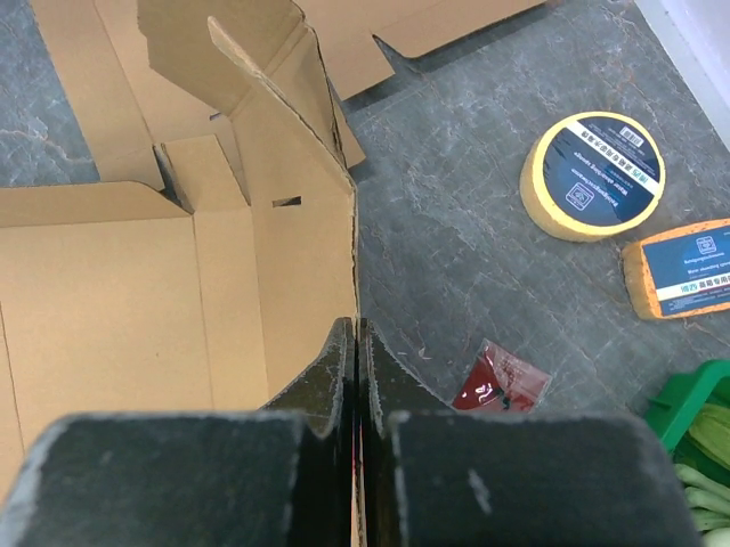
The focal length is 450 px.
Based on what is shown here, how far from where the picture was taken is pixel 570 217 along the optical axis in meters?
0.364

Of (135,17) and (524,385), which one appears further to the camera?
(135,17)

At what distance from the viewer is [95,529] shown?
0.095 ft

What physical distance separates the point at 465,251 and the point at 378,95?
173 mm

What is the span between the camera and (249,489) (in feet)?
0.100

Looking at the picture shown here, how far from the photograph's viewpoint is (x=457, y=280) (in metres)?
0.404

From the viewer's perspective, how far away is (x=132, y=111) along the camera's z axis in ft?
1.445

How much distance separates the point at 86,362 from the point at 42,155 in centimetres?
21.9

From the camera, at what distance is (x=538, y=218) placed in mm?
388

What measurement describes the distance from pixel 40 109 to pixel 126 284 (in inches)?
8.58

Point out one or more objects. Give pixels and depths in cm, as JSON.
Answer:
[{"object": "red packet", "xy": [500, 376], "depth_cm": 38.4}, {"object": "orange block", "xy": [684, 268], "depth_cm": 35.8}]

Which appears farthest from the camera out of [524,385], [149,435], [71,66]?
[71,66]

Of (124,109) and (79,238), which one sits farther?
(124,109)

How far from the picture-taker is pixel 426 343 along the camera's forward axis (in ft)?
1.311

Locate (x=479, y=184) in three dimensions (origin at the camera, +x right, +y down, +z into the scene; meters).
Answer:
(0.108, -0.083, 0.412)

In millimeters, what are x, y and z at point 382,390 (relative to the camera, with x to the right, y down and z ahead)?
(4, 23, 88)

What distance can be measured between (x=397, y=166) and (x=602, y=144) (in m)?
0.175

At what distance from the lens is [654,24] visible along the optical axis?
417 mm
